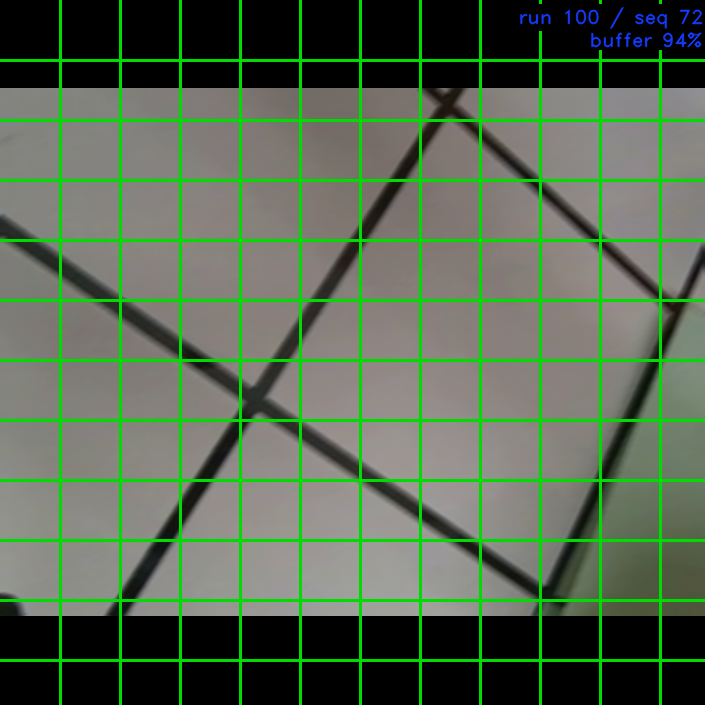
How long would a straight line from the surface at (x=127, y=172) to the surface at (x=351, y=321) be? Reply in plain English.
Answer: Around 6.4 cm.
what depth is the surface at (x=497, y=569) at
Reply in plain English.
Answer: About 20.1 cm from the camera.
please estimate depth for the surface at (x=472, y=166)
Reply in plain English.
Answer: Roughly 21.2 cm.
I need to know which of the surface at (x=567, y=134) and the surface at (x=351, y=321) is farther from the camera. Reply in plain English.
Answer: The surface at (x=567, y=134) is farther.
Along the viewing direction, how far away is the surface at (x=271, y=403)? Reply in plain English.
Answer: The surface at (x=271, y=403) sits about 18.2 cm away.
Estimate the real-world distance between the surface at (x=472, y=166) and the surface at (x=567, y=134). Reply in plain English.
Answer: Around 3.7 cm.
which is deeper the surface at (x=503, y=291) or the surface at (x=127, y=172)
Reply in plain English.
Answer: That would be the surface at (x=503, y=291).
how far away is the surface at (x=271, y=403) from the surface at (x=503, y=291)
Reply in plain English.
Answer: 7.5 cm or so.
